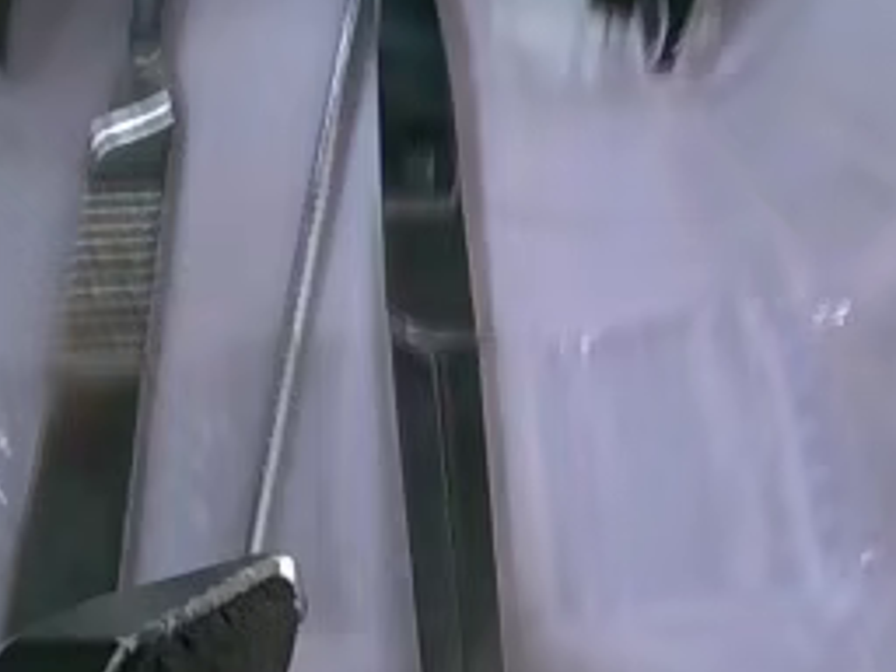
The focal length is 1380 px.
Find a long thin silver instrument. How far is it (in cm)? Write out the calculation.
Location: (71, 554)
Endpoints: (68, 268), (158, 283)
Size in the image = sqrt((158 - 68)^2 + (283 - 268)^2) = 91 px
True size: about 1.0 cm
Distance = focal length * true size / size in the image = 1380 * 1.0 / 91 = 15.2 cm
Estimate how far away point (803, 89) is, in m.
0.178
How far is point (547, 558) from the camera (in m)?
0.147
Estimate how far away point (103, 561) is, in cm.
14.0
